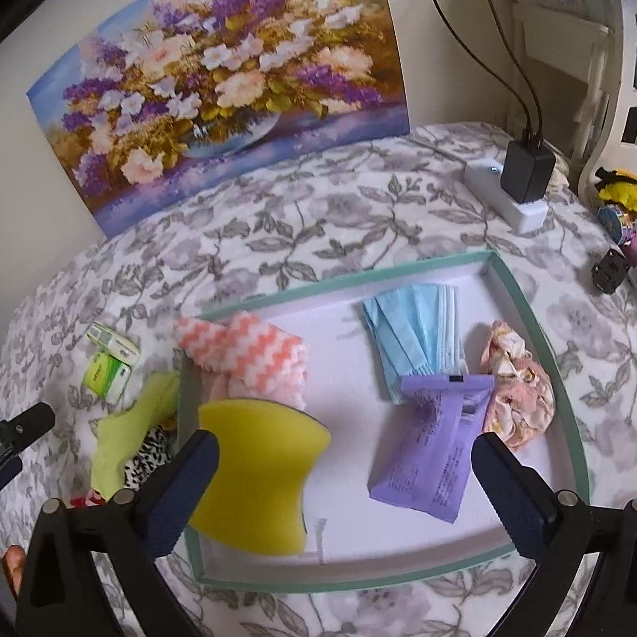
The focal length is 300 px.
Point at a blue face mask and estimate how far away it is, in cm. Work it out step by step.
Position in the image: (412, 321)
Endpoints: (379, 352), (458, 326)
Span in the image = sqrt((458 - 379)^2 + (352 - 326)^2) = 83 px
Physical span: about 6.3 cm
Distance from the camera = focal length * physical span / span in the image = 300 * 6.3 / 83 = 22.8 cm
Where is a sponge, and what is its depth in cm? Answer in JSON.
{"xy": [272, 444], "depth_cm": 15.6}
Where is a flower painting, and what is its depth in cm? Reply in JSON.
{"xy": [239, 94], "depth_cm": 31.8}
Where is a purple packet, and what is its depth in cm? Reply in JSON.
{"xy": [426, 477], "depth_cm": 17.6}
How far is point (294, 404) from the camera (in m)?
0.200
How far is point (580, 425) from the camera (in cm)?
18.9
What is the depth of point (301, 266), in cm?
30.7
